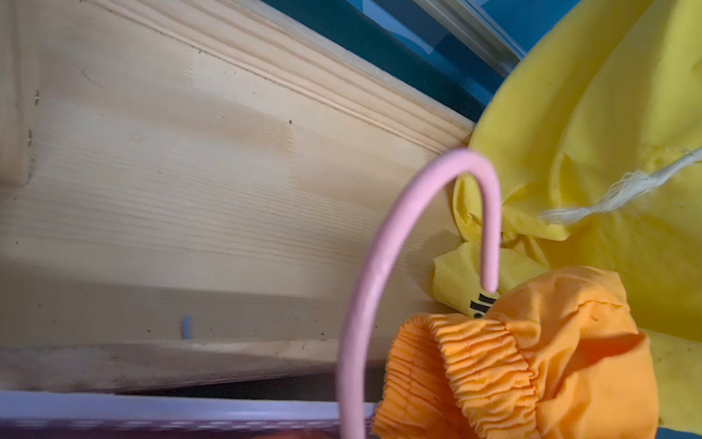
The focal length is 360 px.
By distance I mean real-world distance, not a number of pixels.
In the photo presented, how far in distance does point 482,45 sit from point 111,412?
49.7cm

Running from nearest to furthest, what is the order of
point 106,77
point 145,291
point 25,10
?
point 25,10, point 145,291, point 106,77

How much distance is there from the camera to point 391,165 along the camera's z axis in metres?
0.358

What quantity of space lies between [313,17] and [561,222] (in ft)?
0.970

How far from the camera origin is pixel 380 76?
12.76 inches

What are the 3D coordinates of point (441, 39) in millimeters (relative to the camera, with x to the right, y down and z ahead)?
(113, -209, 469)

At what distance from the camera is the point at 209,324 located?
20.4cm

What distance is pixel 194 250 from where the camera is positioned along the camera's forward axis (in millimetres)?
212

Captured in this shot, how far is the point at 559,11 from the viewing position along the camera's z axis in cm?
47.7

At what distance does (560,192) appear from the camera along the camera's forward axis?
326 millimetres

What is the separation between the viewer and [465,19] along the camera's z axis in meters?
0.435

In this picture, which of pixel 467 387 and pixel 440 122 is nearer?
pixel 467 387

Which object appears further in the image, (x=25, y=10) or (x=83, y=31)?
(x=83, y=31)

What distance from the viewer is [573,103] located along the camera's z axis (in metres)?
0.329

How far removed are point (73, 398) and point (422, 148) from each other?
0.358m

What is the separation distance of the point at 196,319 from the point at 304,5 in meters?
0.302

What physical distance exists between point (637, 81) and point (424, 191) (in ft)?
0.984

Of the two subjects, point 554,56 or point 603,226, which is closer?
point 603,226

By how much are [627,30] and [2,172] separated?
1.376 ft

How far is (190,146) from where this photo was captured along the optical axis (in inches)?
9.16

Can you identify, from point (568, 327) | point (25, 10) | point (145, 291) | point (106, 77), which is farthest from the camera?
point (106, 77)

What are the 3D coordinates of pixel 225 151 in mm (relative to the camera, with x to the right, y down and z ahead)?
(-85, -42, 248)

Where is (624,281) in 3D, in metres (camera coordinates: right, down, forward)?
(0.218, 0.047, 0.290)
